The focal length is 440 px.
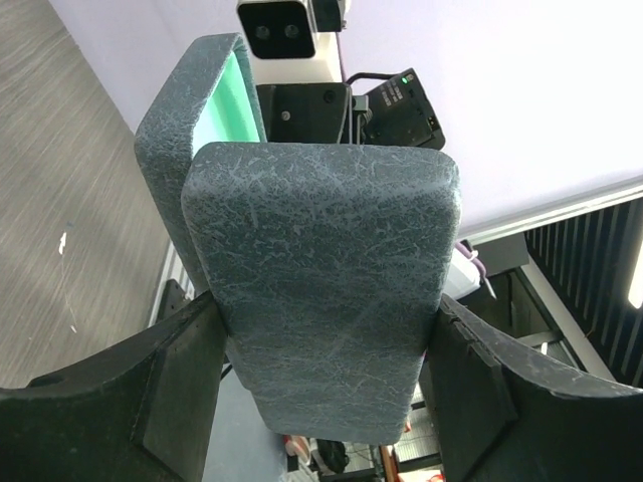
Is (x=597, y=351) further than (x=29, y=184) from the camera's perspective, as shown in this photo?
Yes

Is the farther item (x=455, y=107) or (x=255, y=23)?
(x=455, y=107)

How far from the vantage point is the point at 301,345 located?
13.8cm

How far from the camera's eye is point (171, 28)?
610 mm

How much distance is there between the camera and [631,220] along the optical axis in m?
3.060

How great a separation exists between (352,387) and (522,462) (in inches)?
3.62

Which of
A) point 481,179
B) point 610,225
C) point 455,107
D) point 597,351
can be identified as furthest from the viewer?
point 597,351

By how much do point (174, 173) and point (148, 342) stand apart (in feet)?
0.143

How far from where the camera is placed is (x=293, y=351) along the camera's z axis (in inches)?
5.58

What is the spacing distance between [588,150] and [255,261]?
2.955ft

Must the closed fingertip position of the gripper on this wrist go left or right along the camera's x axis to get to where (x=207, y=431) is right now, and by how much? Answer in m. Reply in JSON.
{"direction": "left", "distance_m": 0.032}

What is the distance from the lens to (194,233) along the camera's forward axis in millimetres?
107

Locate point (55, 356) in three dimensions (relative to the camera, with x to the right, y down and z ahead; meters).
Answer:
(-0.241, 0.106, 0.396)

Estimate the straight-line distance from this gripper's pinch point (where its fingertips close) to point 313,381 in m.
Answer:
0.032

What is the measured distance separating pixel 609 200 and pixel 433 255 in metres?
0.977

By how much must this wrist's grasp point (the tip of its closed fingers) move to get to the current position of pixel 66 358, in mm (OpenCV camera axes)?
(-240, 92, 260)

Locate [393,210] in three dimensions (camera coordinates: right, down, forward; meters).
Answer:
(0.016, -0.007, 0.094)

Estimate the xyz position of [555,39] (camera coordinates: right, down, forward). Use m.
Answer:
(0.371, -0.319, 0.676)

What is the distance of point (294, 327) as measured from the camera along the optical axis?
0.429 feet

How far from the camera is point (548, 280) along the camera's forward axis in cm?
451.3

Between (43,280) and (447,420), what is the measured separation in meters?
0.418

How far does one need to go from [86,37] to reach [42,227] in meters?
0.323

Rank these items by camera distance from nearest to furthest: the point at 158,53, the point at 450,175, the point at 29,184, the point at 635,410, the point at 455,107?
the point at 635,410, the point at 450,175, the point at 29,184, the point at 158,53, the point at 455,107

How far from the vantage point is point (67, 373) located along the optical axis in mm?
78

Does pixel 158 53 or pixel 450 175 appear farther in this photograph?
pixel 158 53

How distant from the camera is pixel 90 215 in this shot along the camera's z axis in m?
0.511

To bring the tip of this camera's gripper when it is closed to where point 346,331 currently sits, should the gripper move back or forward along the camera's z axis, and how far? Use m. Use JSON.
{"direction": "back", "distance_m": 0.020}
